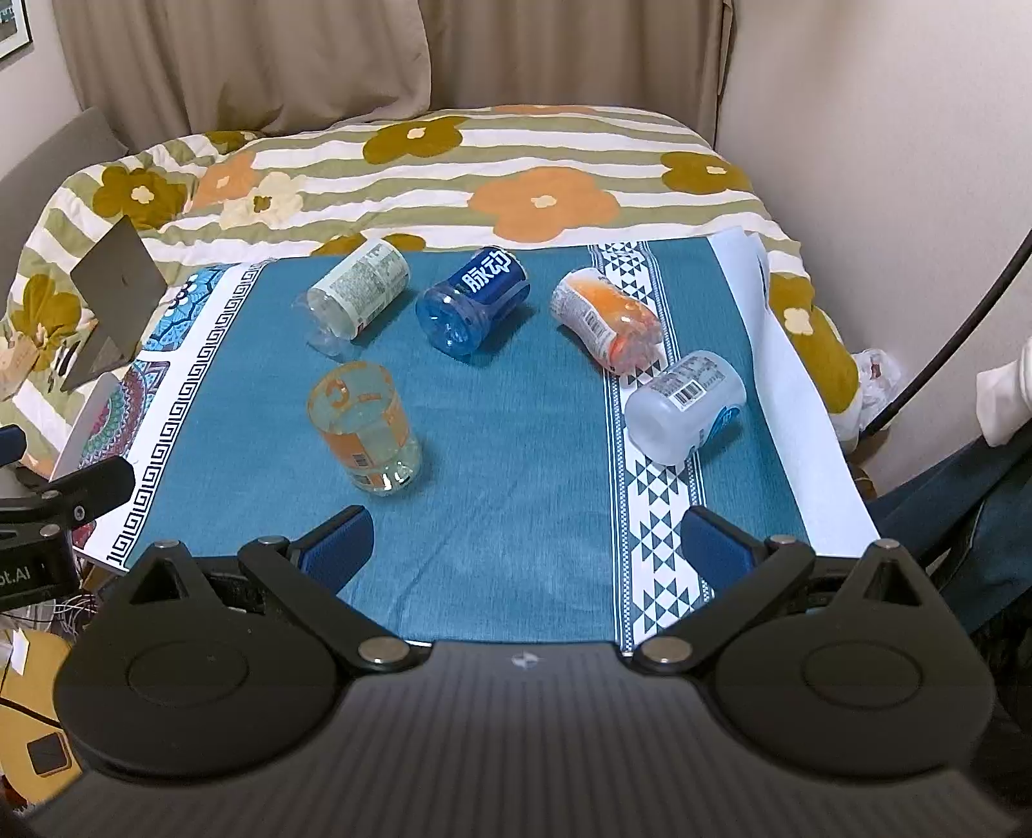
Q: Suppose two copies of the frosted white cup at pixel 684,407 slid sideways at the same speed in opposite directions. Which way, right or left, is the one that exits the photo first going? Answer in JSON.
A: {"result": "right"}
Q: Which way should the frosted white cup at pixel 684,407 be pushed to move it toward the middle of the photo, right or left? Answer in JSON.
A: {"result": "left"}
